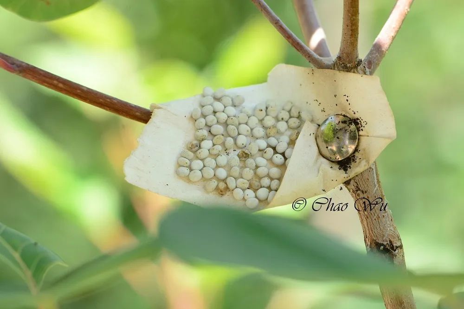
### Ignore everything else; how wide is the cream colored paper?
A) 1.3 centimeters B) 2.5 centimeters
B) 2.5 centimeters

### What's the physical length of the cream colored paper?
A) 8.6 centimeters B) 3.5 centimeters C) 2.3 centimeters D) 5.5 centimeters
D) 5.5 centimeters

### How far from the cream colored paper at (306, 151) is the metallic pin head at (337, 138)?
0.7 centimeters

